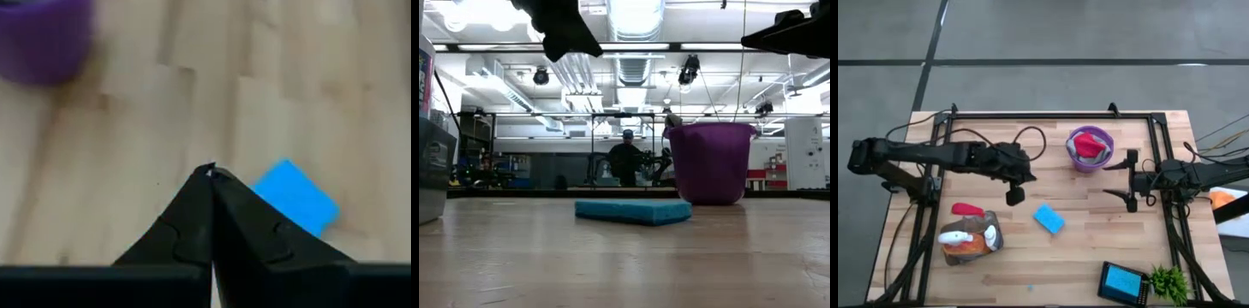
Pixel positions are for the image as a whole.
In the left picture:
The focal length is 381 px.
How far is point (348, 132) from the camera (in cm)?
35.9
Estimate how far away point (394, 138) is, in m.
0.360
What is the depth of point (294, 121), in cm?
36.0
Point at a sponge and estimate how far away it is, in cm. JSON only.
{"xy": [295, 195], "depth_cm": 31.0}
